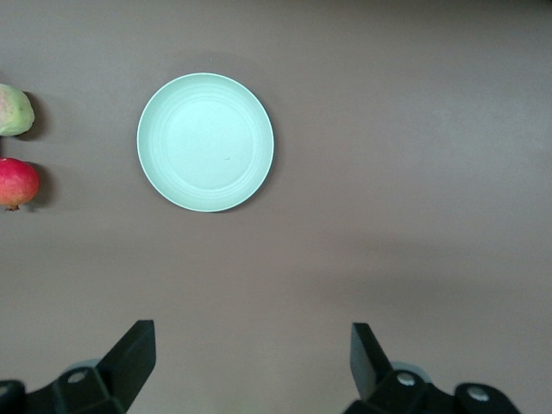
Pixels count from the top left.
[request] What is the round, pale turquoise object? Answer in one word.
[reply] Plate
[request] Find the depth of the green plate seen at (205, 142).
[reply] approximately 56 cm
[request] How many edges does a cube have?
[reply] Twelve edges
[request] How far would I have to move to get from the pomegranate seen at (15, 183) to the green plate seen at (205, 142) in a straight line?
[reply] approximately 31 cm
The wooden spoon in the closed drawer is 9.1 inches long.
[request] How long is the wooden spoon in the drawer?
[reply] The wooden spoon is 9.1 inches long.
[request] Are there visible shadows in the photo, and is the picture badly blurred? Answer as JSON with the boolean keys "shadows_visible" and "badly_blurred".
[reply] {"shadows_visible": true, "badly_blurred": false}
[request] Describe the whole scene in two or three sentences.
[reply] An empty pale turquoise plate sits on a plain grayish surface. At the left edge are a red pomegranate and a pale green, pinkish fruit-like item that is partly cut off. Two black gripper fingers reach in from the bottom of the view.
